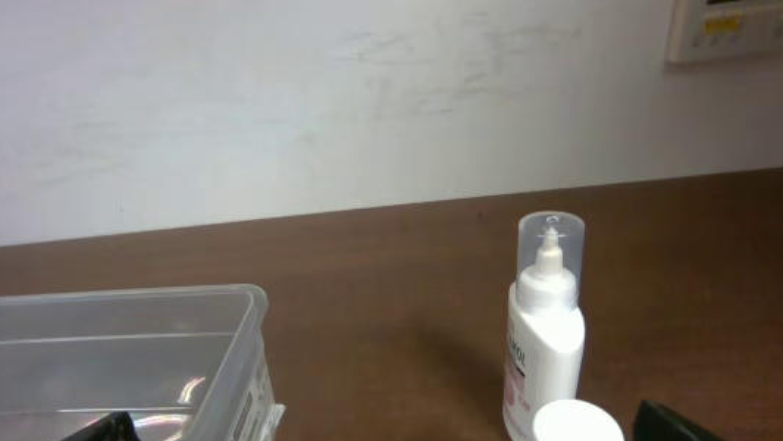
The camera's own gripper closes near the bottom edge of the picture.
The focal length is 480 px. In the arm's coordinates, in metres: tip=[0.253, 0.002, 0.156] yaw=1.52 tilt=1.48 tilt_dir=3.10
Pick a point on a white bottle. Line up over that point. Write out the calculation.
White bottle: pixel (544, 316)
Going straight down, the gripper lands: below the picture
Gap right in the picture ≈ 0.078 m
Gap up in the picture ≈ 0.121 m
Picture right, in the arm's axes = (cos(yaw), sin(yaw)) = (cos(1.52), sin(1.52)) = (0.051, 0.999)
Picture up, in the arm's axes = (-sin(yaw), cos(yaw)) = (-0.999, 0.051)
Move = gap right × picture right + gap up × picture up = 0.078 × (0.051, 0.999) + 0.121 × (-0.999, 0.051) = (-0.117, 0.084) m
New position = tip + move = (0.253, 0.002) + (-0.117, 0.084) = (0.136, 0.086) m
Length of the move = √((-0.117)² + 0.084²) = 0.144 m
Lined up to begin with (within 0.02 m)? 0.144 ≥ 0.02, so no
